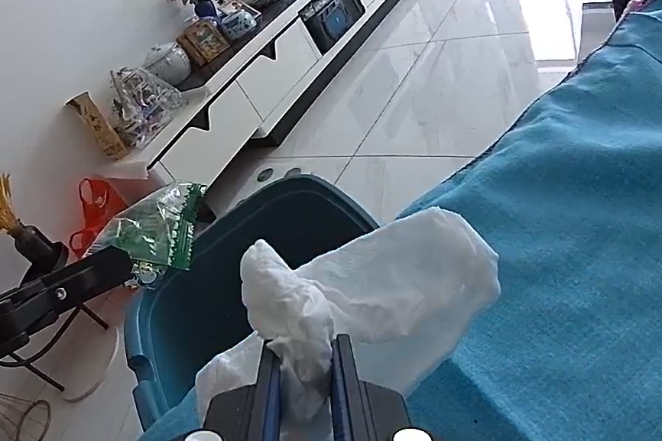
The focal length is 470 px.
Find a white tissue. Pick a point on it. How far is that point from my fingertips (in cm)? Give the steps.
Where the fingertips would meet: pixel (305, 368), depth ~ 12.9 cm
White tissue: pixel (406, 287), depth ~ 13.0 cm
Forward = object depth - fingertip depth = 13.0 - 12.9 = 0.1 cm
Right of the fingertips ~ 2.8 cm
Down from the fingertips ~ -2.3 cm
Straight-line distance = sqrt(forward**2 + right**2 + down**2) = sqrt(0.1**2 + 2.8**2 + (-2.3)**2) = 3.6 cm
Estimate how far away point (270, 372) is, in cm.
10.2
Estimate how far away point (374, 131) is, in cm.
165.1
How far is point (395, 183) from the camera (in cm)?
139.6
